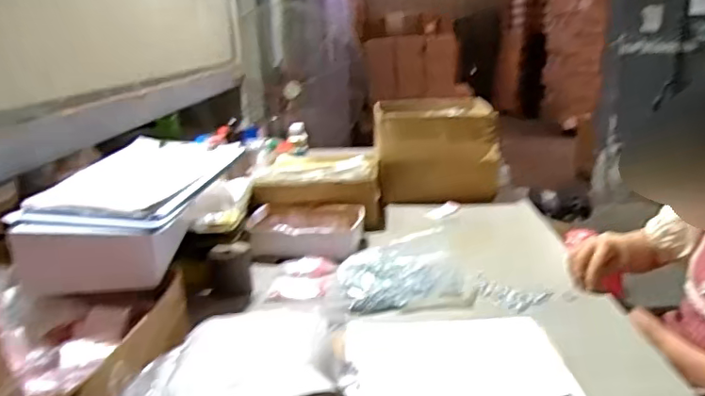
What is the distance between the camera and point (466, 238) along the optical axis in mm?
1353

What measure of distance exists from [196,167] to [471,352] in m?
0.575

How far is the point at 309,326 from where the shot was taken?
2.142 ft

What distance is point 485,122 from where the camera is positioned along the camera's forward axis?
1534 mm

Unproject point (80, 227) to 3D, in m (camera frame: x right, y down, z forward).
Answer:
(-0.384, 0.042, 0.776)

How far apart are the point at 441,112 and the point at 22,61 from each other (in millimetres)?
1144

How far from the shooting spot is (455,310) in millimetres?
966

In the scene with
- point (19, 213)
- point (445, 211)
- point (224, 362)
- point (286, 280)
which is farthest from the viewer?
point (445, 211)

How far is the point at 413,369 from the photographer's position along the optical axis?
78.6cm

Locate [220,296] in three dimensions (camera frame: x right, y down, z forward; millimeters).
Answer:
(-261, 194, 1082)

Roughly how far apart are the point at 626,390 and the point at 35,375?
2.510 feet

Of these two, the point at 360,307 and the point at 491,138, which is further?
the point at 491,138

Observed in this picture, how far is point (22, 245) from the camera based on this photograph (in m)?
0.836

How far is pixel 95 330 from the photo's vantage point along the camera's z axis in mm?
779

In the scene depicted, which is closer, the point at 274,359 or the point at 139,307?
the point at 274,359

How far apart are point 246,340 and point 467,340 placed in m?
0.381

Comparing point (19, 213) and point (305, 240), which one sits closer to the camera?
point (19, 213)

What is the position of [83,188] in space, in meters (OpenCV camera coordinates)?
(-0.471, -0.017, 0.961)

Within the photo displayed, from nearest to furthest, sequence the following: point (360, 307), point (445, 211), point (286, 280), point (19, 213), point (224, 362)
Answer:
1. point (224, 362)
2. point (19, 213)
3. point (360, 307)
4. point (286, 280)
5. point (445, 211)

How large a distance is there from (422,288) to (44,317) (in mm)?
629

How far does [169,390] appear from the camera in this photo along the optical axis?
0.543m

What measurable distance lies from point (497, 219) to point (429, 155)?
291mm

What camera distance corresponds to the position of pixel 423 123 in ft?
5.106
